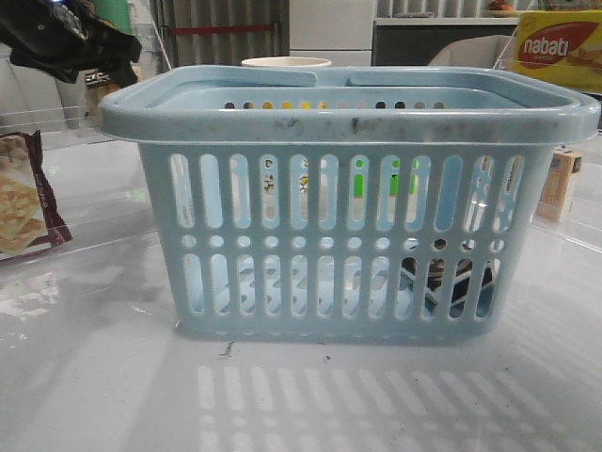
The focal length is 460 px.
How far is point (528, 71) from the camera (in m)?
0.629
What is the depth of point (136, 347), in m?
0.358
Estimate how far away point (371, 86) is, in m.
0.460
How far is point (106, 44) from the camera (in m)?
0.459
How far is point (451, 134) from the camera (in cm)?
26.1
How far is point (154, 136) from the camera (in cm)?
26.7
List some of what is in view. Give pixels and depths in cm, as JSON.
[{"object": "beige small carton box", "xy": [568, 164], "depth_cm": 52.3}, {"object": "yellow nabati wafer box", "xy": [565, 48], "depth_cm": 58.2}]
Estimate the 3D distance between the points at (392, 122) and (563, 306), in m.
0.263
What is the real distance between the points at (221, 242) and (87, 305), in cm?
17.1
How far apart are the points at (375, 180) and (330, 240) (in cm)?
5.2
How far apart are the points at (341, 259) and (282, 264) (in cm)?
4.2
